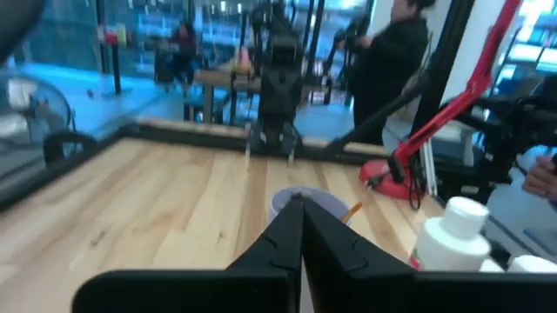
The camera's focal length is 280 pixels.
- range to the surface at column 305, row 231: 87 mm
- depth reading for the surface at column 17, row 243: 344 mm
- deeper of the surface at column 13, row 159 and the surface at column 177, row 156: the surface at column 13, row 159
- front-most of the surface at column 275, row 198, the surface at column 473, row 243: the surface at column 473, row 243
